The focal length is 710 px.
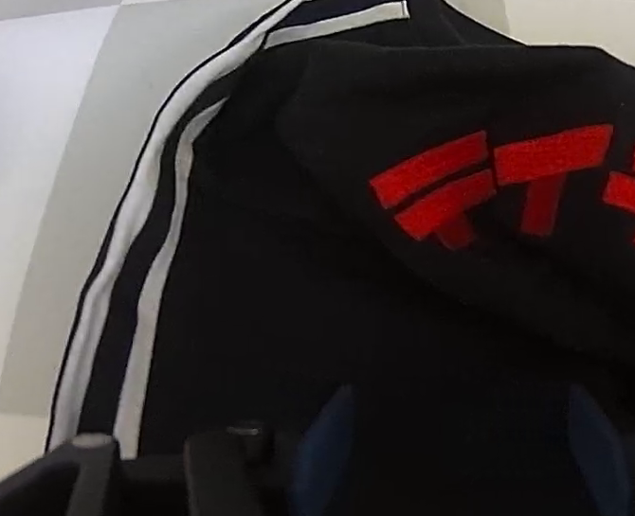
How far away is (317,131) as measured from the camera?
20.4 cm

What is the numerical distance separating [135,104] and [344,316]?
13.0cm

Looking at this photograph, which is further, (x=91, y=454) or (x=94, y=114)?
(x=94, y=114)

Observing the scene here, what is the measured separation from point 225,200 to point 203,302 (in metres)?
0.036

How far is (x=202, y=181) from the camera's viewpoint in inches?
9.00

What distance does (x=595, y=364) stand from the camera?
165 millimetres

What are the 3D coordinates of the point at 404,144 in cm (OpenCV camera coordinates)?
(2.4, -3.1, 19.3)

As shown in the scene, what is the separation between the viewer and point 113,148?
0.254m

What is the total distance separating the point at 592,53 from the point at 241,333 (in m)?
0.123

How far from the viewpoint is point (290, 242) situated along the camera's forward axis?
0.210 metres

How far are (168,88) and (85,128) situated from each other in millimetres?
36

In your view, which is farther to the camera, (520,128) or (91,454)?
(520,128)

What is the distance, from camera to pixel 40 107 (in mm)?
271

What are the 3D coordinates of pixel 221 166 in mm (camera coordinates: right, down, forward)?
(-32, -30, 230)

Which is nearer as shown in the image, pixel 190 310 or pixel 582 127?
pixel 582 127

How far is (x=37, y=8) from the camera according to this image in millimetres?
312

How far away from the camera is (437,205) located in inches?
7.31

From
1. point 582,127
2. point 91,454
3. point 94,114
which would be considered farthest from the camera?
point 94,114

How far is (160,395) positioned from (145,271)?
3.6cm

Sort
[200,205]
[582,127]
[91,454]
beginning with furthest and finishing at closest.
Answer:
[200,205] > [582,127] > [91,454]

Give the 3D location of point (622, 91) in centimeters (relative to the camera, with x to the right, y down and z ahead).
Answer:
(7.7, -4.3, 16.5)

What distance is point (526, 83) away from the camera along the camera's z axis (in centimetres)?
17.7

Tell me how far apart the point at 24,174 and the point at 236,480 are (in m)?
0.201
